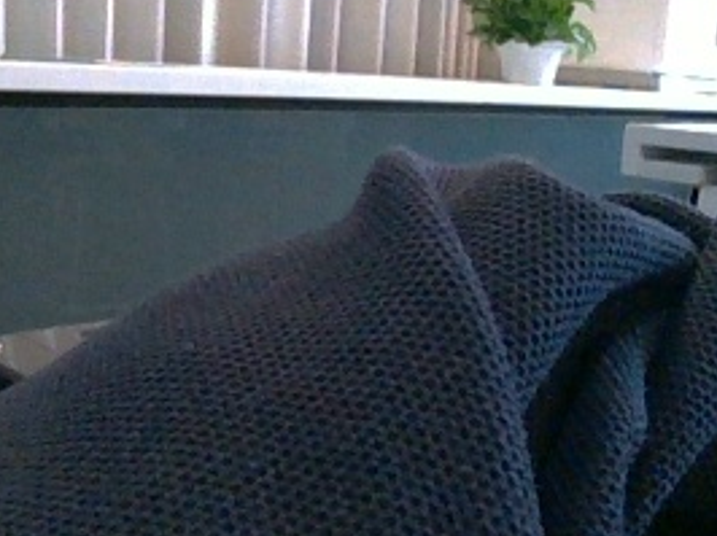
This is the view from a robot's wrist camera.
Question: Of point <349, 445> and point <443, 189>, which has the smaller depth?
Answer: Point <349, 445>.

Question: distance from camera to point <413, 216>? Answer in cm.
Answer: Around 8.3cm.

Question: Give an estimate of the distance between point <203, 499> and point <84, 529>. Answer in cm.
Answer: Around 0.8cm.

